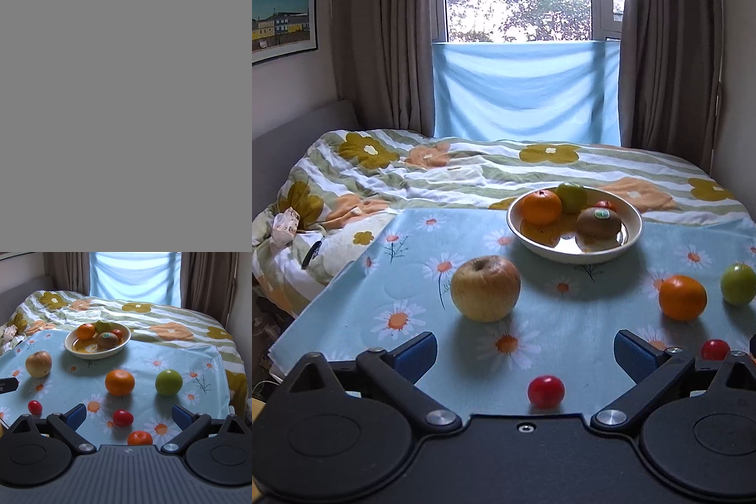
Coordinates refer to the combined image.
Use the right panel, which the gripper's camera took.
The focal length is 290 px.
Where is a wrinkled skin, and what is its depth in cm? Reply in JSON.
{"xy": [485, 289], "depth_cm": 27.1}
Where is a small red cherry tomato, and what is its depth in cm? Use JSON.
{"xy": [546, 390], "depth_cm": 21.9}
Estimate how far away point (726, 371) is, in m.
0.07
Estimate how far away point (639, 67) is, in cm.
116.7
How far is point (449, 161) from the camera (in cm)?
120.2
